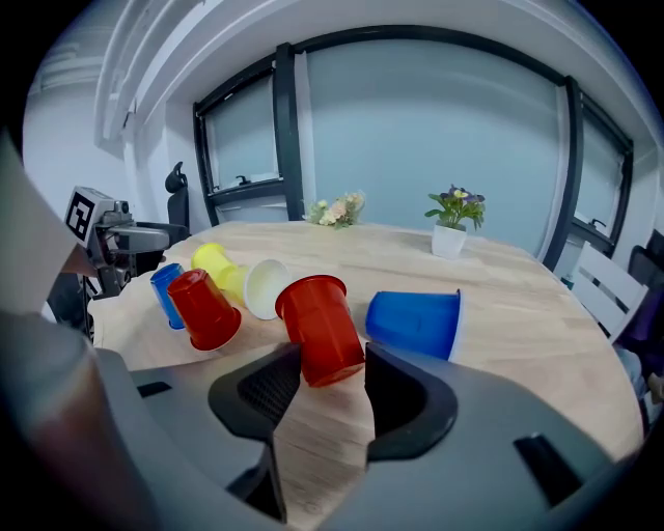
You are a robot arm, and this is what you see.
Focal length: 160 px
Determine the distance from the surface at [199, 187] to the surface at [194, 272]. In centimeters, please.
Answer:
147.1
Now find how far the surface at [308, 143] is from the blue cup at pixel [415, 323]. In centimeters, please.
Answer:
101.7
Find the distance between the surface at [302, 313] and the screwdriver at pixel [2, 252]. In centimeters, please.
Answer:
Not in view.
At which pixel can you see a red cup, and how far away, in centimeters?
Answer:
[320, 327], 10.5 cm
